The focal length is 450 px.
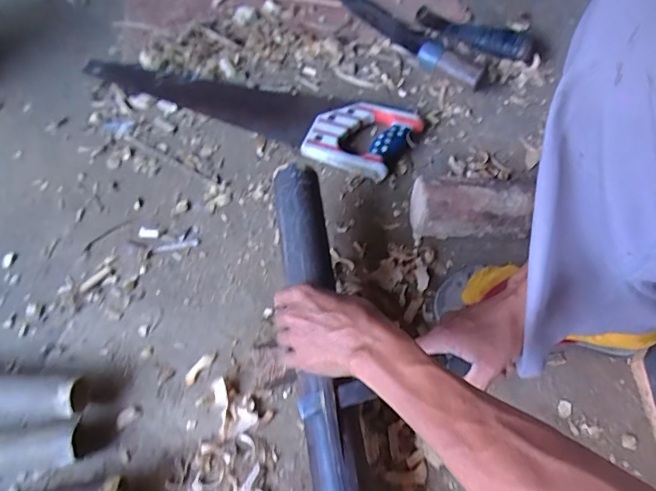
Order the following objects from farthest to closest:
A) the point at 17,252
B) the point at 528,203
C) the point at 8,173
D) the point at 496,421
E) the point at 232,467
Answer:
1. the point at 8,173
2. the point at 17,252
3. the point at 528,203
4. the point at 232,467
5. the point at 496,421

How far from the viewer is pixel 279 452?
1.566 ft

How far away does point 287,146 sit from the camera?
63.6 centimetres

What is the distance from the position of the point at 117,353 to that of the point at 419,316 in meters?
0.358

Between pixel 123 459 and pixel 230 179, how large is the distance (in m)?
0.359

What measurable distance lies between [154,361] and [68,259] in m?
0.188

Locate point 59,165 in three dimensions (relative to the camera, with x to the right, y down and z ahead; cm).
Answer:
(-38.2, -11.4, 63.8)

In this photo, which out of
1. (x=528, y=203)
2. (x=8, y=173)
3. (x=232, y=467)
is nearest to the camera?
(x=232, y=467)

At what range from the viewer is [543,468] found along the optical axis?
0.212 m

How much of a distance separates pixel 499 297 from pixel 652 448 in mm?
261

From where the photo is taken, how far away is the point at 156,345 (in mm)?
527

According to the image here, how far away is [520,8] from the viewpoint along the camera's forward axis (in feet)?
2.352

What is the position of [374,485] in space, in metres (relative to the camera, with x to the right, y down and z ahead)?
(0.048, 0.247, 0.462)

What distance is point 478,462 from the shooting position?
0.234 metres

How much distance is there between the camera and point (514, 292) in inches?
15.59

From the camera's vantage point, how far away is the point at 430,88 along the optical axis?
0.667 m

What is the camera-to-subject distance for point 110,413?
496 mm

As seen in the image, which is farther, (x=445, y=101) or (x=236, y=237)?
(x=445, y=101)

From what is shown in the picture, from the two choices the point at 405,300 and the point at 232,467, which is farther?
the point at 405,300

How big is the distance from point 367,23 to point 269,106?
20.9cm

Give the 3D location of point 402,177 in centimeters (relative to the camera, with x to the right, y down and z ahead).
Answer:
(10.2, -9.3, 61.4)

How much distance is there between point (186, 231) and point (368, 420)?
1.078ft

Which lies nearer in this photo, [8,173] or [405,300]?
[405,300]
